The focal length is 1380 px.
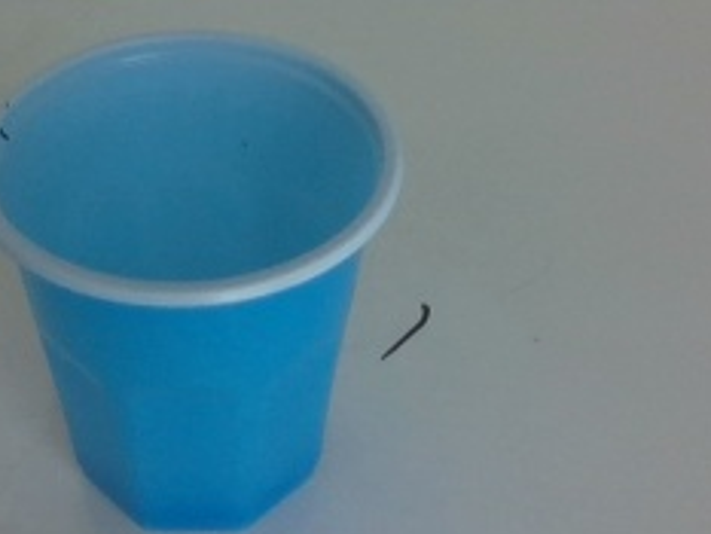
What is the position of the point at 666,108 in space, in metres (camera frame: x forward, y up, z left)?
(0.380, 0.044, -0.085)

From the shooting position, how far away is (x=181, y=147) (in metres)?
0.271

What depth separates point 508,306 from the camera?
0.321 m

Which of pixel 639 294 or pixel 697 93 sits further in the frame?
pixel 697 93

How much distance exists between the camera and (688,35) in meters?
0.407

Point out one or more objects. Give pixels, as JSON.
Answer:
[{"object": "cup", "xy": [190, 276]}]

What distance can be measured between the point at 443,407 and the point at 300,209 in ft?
0.198

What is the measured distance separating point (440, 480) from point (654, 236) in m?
0.095

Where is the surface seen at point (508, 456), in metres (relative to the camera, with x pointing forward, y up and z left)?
(0.290, -0.039, -0.031)

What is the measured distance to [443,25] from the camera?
0.403 meters

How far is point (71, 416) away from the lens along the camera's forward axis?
0.257 meters

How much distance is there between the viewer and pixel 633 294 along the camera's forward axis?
0.327 metres

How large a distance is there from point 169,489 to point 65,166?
2.53 inches

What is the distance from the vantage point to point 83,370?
0.234m

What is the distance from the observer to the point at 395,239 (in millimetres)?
335

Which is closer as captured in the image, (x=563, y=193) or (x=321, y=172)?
(x=321, y=172)

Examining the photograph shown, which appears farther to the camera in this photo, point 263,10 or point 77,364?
point 263,10

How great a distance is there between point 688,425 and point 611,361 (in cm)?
2.2
